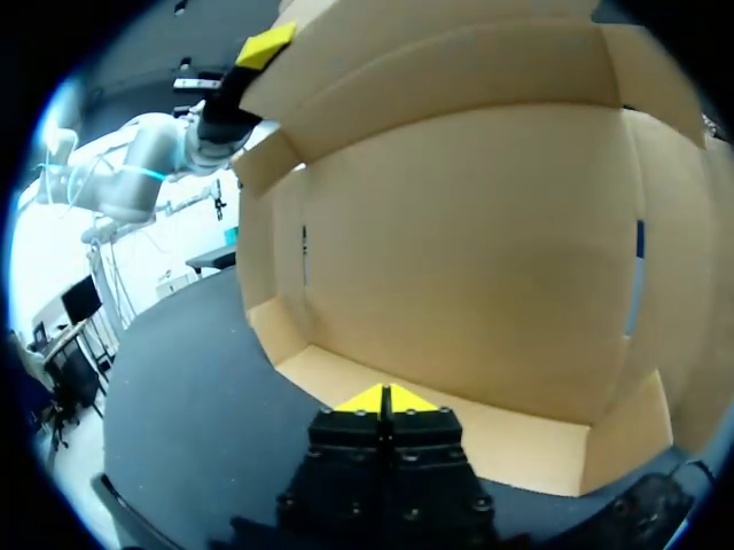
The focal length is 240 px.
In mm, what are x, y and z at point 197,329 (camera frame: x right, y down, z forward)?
(-229, 43, 229)

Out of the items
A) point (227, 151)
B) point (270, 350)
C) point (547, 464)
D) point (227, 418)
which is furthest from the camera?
point (227, 151)

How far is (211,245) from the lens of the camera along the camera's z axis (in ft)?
7.53

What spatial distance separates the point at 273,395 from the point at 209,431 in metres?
0.05

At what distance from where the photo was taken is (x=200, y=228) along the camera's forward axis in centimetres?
213.7

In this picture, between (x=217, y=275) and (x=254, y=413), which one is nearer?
(x=254, y=413)

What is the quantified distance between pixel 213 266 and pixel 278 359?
115.8cm

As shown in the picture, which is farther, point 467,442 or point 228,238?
point 228,238

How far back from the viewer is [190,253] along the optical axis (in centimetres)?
210.3

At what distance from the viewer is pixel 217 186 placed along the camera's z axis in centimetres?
154.0

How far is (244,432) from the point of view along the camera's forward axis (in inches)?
3.91

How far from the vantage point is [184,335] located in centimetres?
21.7

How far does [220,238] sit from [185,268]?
2.000 ft

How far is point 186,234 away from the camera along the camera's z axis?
2.01 meters

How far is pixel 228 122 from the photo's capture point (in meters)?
0.15

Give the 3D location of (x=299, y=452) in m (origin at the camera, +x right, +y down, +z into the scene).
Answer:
(-0.039, 0.074, 0.090)

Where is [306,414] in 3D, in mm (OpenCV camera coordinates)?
(-42, 65, 114)

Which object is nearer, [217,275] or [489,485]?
[489,485]

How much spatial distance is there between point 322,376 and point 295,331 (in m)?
0.05

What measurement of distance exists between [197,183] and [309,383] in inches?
92.57

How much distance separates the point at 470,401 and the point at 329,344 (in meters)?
0.11

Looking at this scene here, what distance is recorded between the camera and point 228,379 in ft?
0.47

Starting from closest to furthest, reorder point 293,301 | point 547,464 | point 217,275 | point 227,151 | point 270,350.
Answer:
point 547,464, point 270,350, point 293,301, point 227,151, point 217,275
